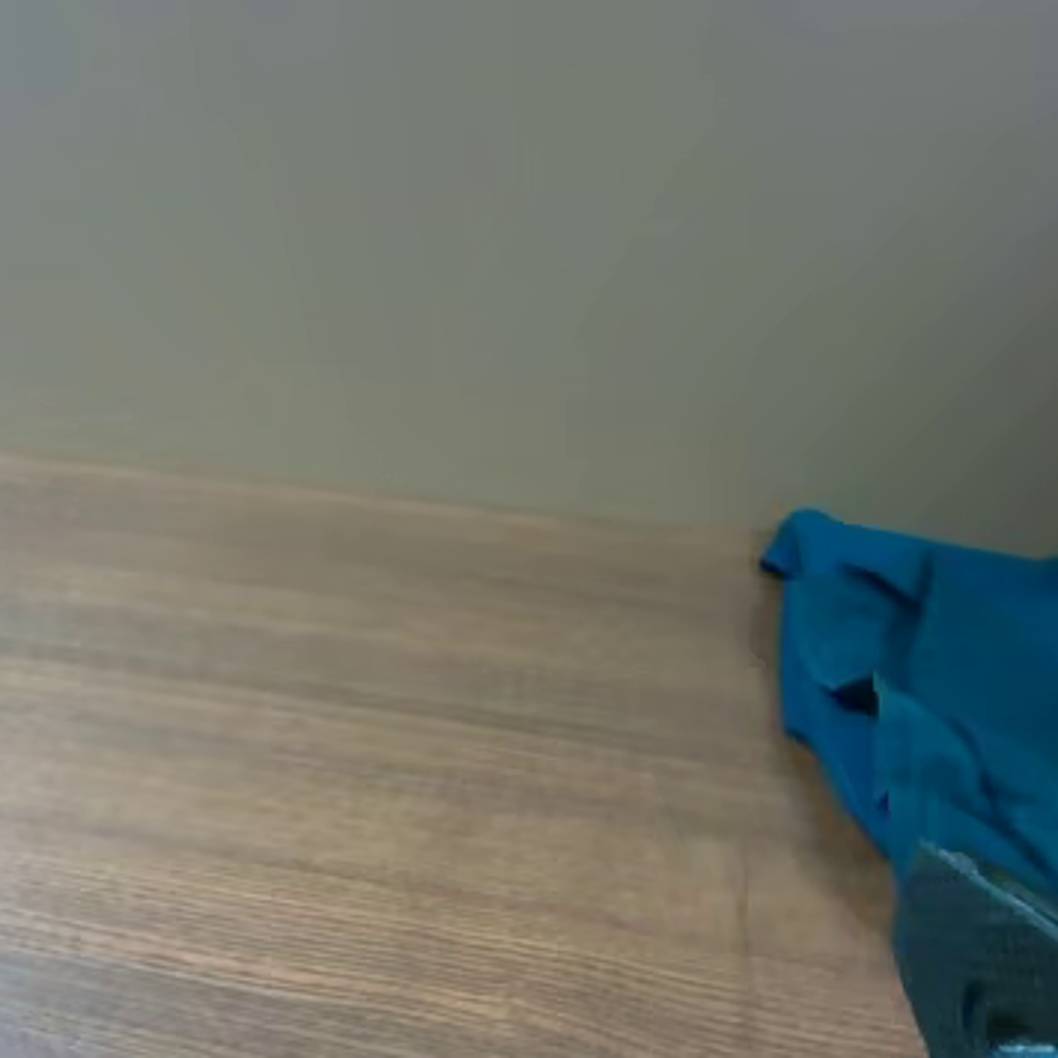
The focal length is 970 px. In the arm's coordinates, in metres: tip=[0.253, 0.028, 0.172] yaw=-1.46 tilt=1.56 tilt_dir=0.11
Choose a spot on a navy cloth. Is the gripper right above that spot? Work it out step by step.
Navy cloth: at (1053, 719)
Going straight down, the gripper lands: below the picture
Gap right in the picture ~ 0.258 m
Gap up in the picture ~ 0.258 m
Picture right, in the arm's axes = (cos(yaw), sin(yaw)) = (cos(-1.46), sin(-1.46)) = (0.111, -0.994)
Picture up, in the arm's axes = (-sin(yaw), cos(yaw)) = (0.994, 0.111)
Move = gap right * picture right + gap up * picture up = 0.258 * (0.111, -0.994) + 0.258 * (0.994, 0.111) = (0.285, -0.228) m
Goal = tip + move = (0.253, 0.028) + (0.285, -0.228) = (0.538, -0.200) m
Length of the move = sqrt(0.285**2 + (-0.228)**2) = 0.365 m
Lined up (within 0.02 m)? 0.365 >= 0.02, so no
